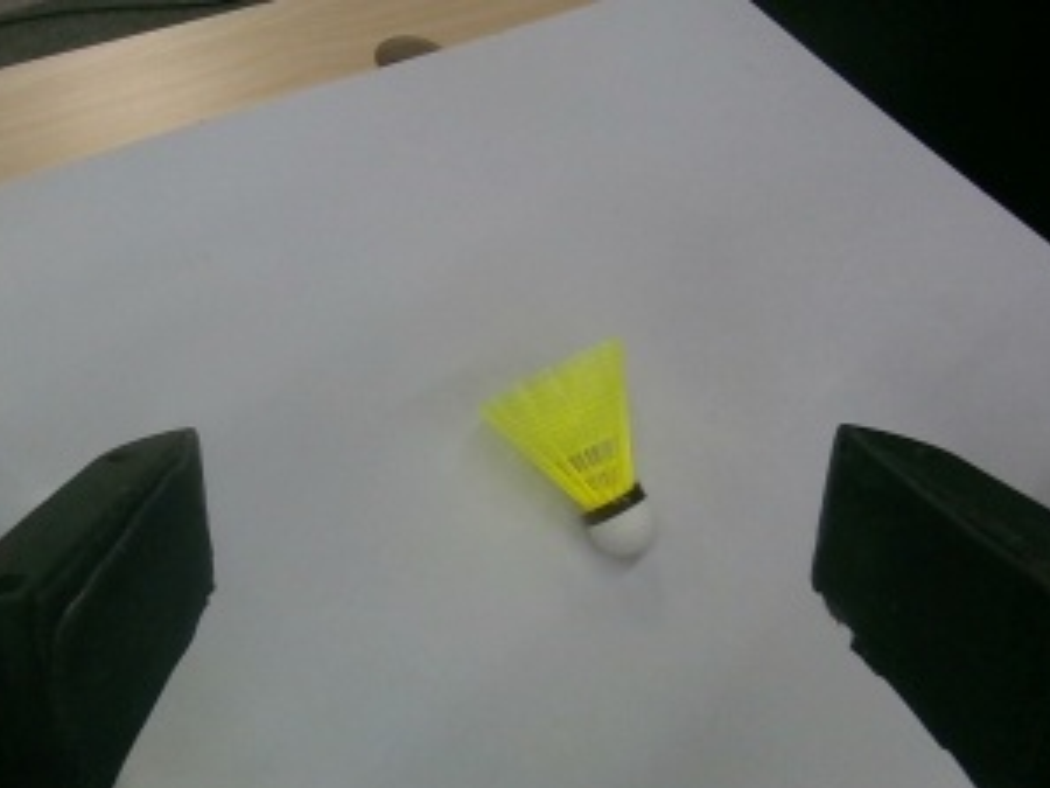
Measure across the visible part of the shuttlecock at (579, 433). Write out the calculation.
Actual span ≈ 8.1 cm
Edge pixels: (547, 369), (638, 551)
Span in the image = √((638 − 547)² + (551 − 369)²) = 203 px
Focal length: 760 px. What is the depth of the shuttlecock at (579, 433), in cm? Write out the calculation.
Depth = focal length × actual span ÷ span in the image = 760 × 8.1 ÷ 203 = 30.3 cm
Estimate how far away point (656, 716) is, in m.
0.282
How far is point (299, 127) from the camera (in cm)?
39.4
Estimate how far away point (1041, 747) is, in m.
0.064
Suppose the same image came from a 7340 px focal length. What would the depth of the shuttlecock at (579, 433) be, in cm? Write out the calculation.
Depth = focal length × actual span ÷ span in the image = 7340 × 8.1 ÷ 203 = 292.9 cm
